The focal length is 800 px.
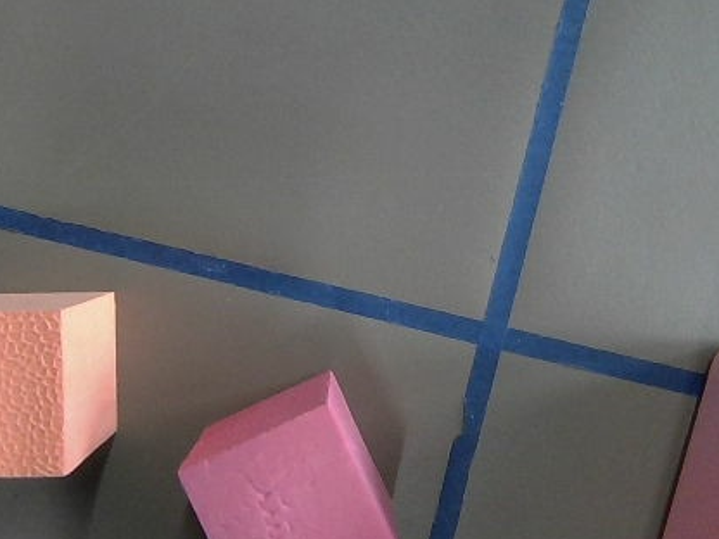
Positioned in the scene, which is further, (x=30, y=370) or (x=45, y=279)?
(x=45, y=279)

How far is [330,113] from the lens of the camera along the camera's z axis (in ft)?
1.092

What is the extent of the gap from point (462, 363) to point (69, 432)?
6.26 inches

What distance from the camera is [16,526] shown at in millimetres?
348

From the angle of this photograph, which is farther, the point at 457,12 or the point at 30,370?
the point at 457,12

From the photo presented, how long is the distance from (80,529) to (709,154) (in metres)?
0.309

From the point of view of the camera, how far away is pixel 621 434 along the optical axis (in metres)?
0.346

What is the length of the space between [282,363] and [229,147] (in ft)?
0.311

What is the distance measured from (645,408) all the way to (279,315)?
0.157 m

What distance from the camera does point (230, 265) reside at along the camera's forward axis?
33.8cm

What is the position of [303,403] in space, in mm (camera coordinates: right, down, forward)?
(-21, 50, 305)

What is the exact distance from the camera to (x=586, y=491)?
348mm

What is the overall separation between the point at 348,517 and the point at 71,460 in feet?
0.337

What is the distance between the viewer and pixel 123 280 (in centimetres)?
33.8

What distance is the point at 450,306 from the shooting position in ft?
1.117

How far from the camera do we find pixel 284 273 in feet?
1.112

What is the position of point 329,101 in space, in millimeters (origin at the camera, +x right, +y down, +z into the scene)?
(-13, -71, 332)

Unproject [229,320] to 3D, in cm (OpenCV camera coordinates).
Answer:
(-5.6, 2.2, 34.0)

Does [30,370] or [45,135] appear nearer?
[30,370]

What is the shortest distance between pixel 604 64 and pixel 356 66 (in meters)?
0.101

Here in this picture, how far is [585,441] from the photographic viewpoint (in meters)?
0.346
